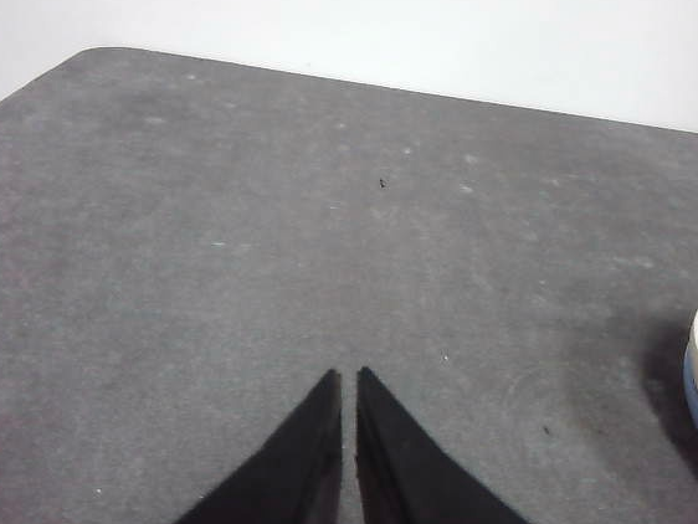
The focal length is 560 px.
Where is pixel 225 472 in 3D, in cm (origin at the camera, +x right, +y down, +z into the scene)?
(-5.1, 8.7, 23.5)

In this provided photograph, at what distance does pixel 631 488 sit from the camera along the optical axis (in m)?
0.257

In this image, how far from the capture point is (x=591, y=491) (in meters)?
0.253

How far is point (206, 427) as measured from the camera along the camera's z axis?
0.824 ft

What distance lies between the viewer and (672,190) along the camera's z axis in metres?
0.564

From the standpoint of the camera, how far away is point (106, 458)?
232 mm

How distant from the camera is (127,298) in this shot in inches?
12.32

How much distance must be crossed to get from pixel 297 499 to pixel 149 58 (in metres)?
0.682

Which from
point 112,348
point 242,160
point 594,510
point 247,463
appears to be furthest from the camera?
point 242,160

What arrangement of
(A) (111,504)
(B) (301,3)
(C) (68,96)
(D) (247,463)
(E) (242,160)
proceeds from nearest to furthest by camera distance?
(D) (247,463), (A) (111,504), (E) (242,160), (C) (68,96), (B) (301,3)

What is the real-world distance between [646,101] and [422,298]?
0.549 metres

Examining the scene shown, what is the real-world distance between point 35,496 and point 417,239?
0.918 feet

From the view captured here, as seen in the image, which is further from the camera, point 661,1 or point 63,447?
point 661,1

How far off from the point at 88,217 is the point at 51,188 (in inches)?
1.90

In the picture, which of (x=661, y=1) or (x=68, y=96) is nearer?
(x=68, y=96)

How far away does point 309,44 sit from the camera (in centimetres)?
67.8

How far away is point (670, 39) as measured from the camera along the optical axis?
0.677 metres

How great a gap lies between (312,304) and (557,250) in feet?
0.677

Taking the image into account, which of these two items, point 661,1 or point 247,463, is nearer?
point 247,463

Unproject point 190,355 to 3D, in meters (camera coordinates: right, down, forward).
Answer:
(-0.079, 0.047, 0.284)

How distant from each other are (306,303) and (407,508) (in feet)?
0.856

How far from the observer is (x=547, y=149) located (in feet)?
1.994

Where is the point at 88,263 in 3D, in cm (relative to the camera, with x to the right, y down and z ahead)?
(-15.3, 0.1, 33.3)
